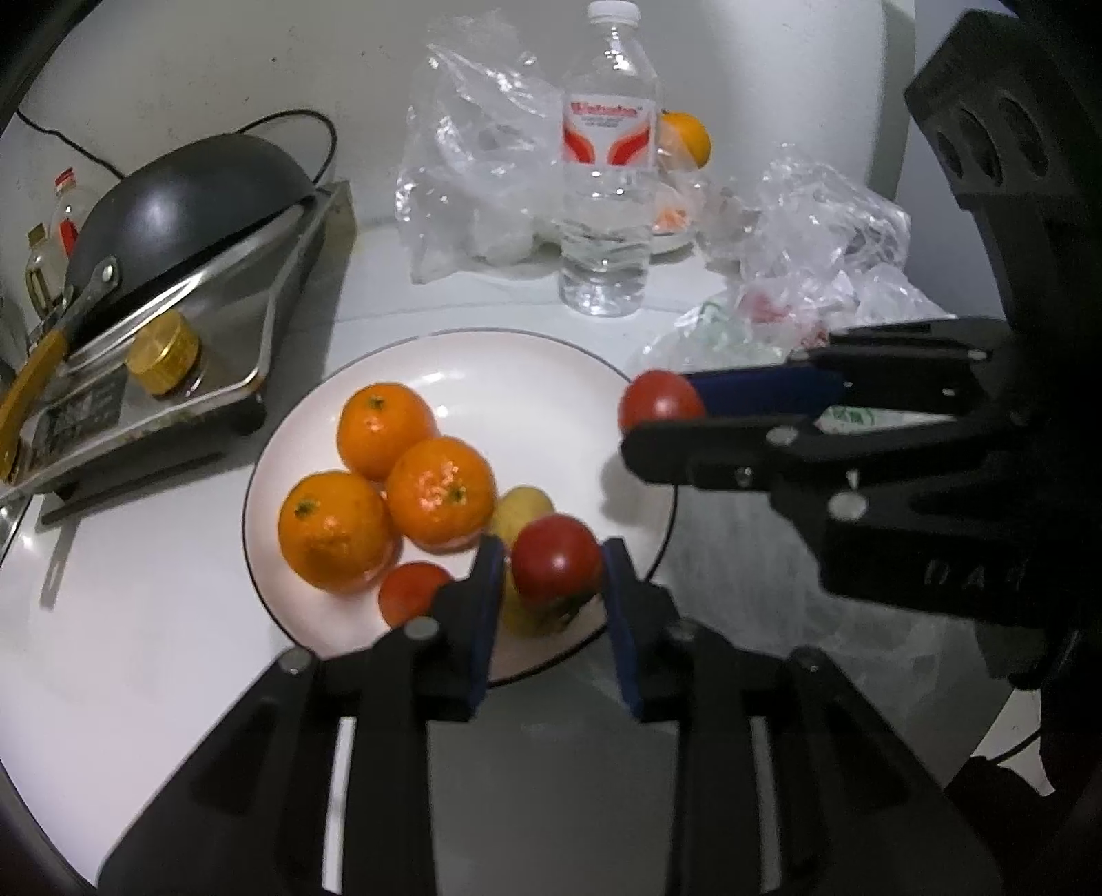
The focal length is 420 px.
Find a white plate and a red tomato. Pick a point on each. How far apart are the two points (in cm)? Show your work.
White plate: at (529, 400), depth ≈ 20.7 cm
Red tomato: at (656, 393), depth ≈ 12.0 cm
Offset across the image ≈ 4.1 cm
Depth offset = 20.7 − 12.0 = 8.7 cm
Total distance = √(offset across the image² + depth offset²) = √(4.1² + 8.7²) = 9.6 cm
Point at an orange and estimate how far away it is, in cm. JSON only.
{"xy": [384, 418], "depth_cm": 15.4}
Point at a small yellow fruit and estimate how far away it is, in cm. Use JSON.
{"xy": [522, 505], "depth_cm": 14.2}
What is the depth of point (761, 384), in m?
0.12
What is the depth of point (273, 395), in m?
0.23
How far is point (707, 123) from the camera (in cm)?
47.0
